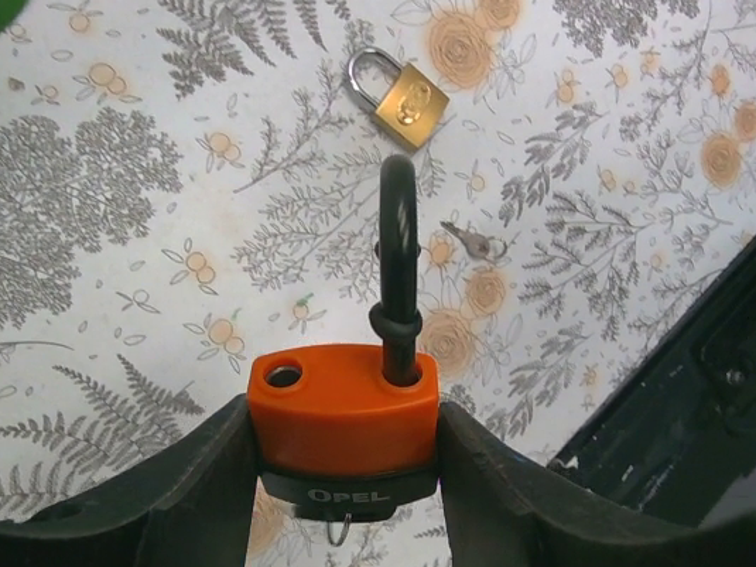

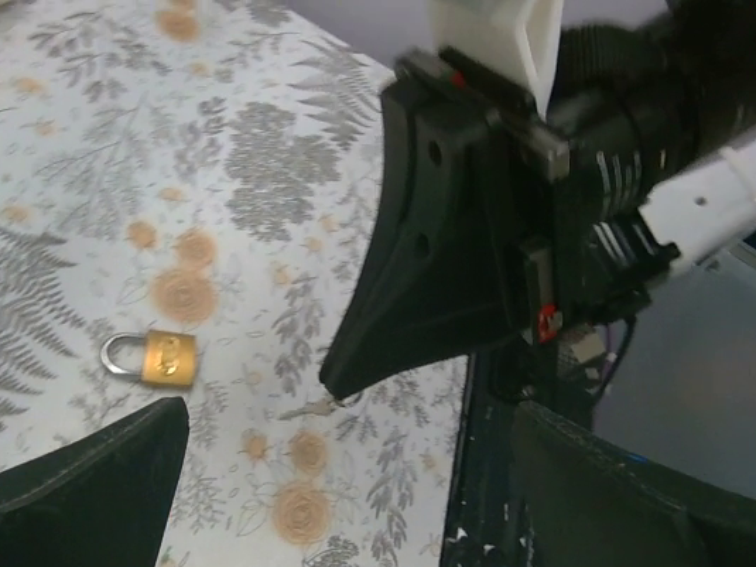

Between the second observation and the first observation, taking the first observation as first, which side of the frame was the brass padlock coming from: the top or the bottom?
The top.
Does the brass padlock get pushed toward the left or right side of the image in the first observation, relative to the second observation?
Right.
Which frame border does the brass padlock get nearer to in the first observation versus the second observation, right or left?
Right.
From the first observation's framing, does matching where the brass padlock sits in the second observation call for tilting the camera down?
No.
